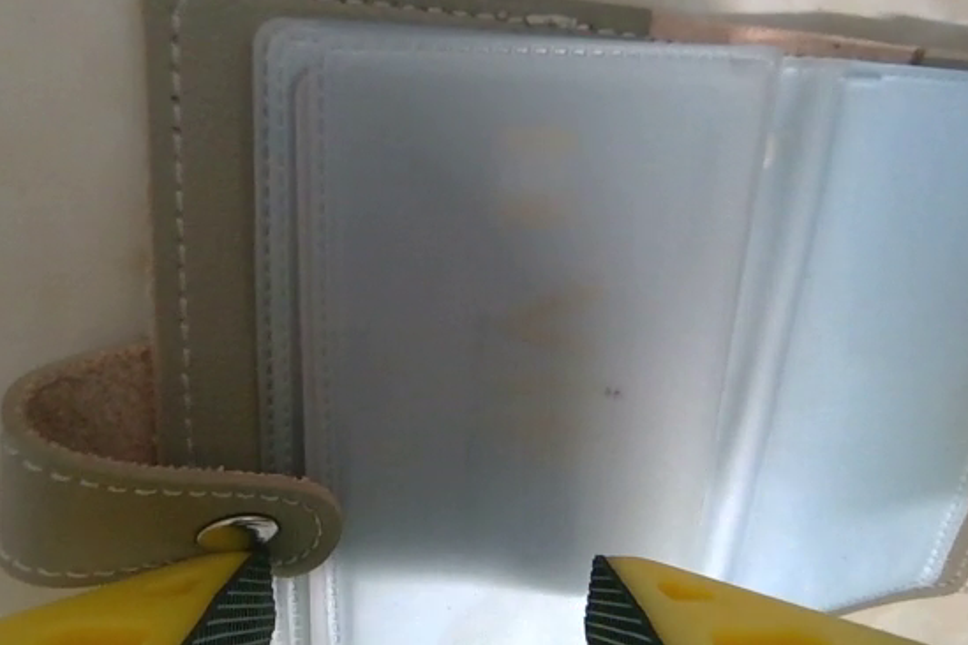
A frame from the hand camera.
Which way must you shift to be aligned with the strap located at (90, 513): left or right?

left

